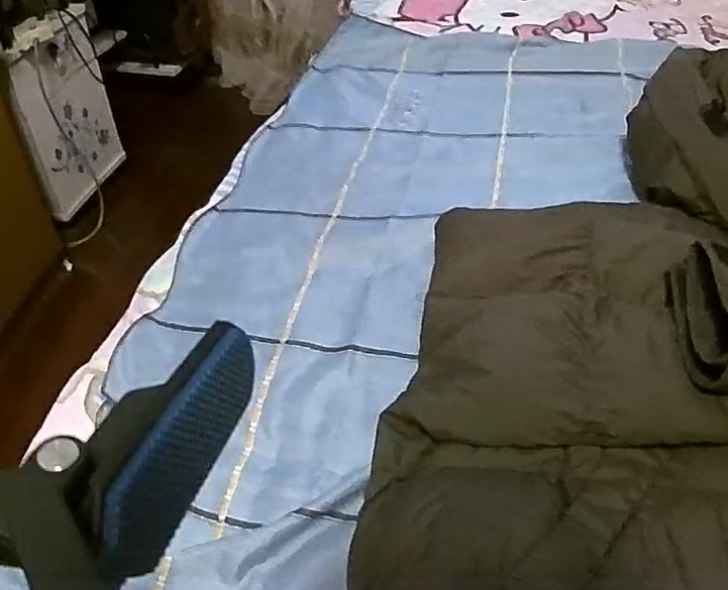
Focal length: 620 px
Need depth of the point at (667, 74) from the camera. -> 572 mm or so.
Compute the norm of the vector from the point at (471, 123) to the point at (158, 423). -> Just about 675 mm.
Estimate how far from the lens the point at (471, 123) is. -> The camera is 708 mm from the point at (471, 123).
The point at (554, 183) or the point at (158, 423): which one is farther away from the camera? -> Farther: the point at (554, 183)
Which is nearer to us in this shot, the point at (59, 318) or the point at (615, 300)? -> Looks like the point at (615, 300).
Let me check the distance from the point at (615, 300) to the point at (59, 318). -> About 1189 mm.
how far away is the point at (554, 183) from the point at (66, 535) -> 614 mm or so.
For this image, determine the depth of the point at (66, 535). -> 68 mm.
